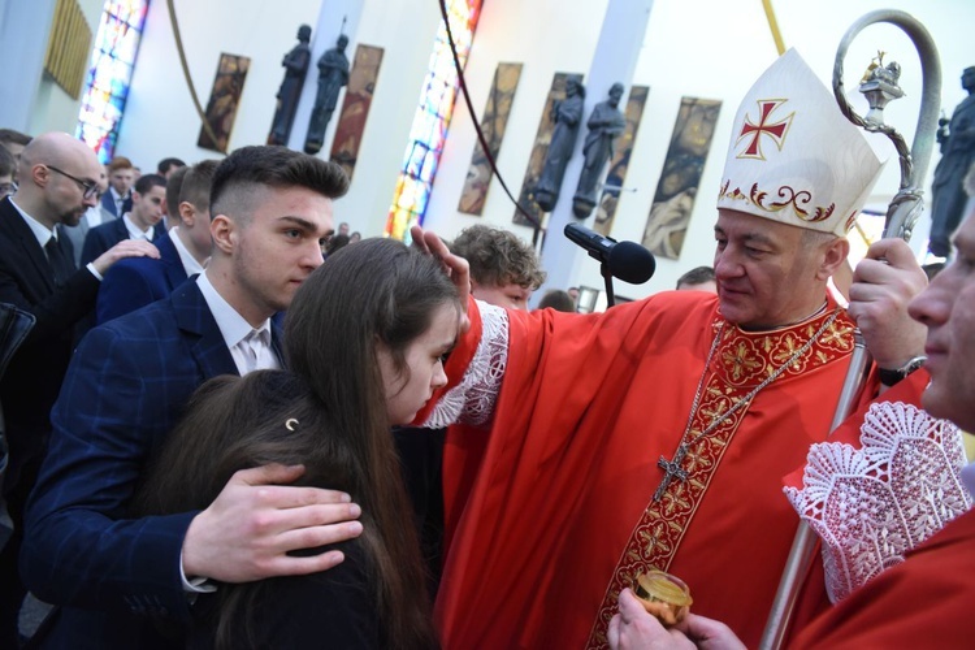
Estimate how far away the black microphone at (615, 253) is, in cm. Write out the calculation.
Opposite edges: (564, 235), (655, 265)
Physical size across the line of sight ≈ 21.1 cm
Size in the image = √((655 - 564)² + (265 - 235)²) = 96 px
Focal length ≈ 810 px
Distance from the camera = focal length · physical size / size in the image = 810 · 21.1 / 96 = 178.0 cm
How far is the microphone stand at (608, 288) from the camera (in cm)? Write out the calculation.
Opposite edges: (604, 262), (612, 307)
Physical size across the line of sight ≈ 10.5 cm
Size in the image = √((612 - 604)² + (307 - 262)²) = 46 px
Distance from the camera = focal length · physical size / size in the image = 810 · 10.5 / 46 = 184.9 cm
